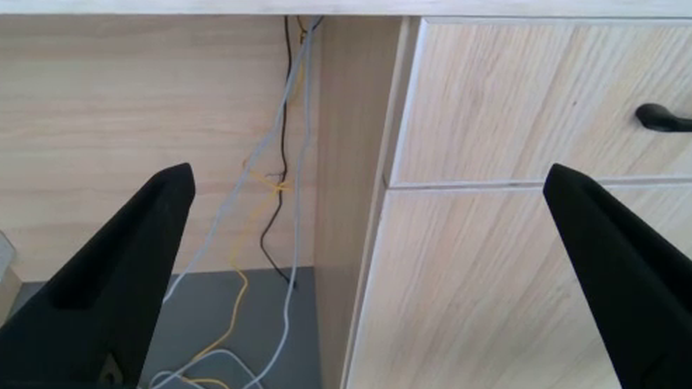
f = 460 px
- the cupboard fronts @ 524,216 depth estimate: 41.9 cm.
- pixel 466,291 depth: 49.7 cm.
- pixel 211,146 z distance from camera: 85.3 cm.
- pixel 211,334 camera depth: 103.9 cm.
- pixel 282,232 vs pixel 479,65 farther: Pixel 282,232.
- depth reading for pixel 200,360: 100.4 cm.
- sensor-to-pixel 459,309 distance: 52.2 cm.
